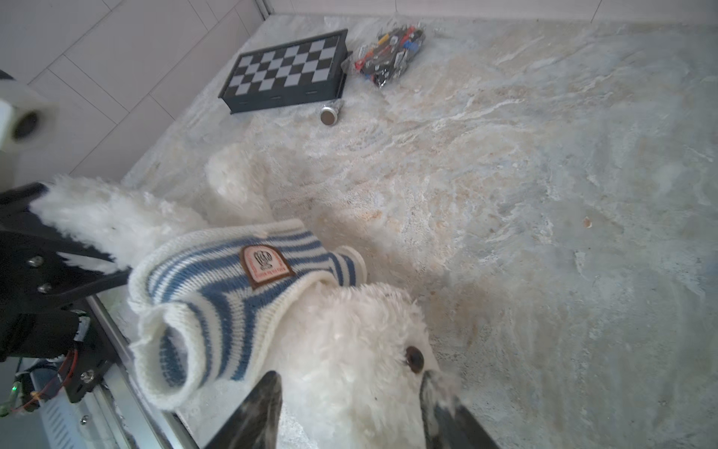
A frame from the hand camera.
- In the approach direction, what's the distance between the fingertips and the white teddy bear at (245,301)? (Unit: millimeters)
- In the pointing direction, the distance still to close between the jaws and the white teddy bear at (245,301) is 60 millimetres.
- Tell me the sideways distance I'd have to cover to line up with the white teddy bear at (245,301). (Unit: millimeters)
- I need to move sideways to line up with the white teddy bear at (245,301), and the move is 59 millimetres to the left.
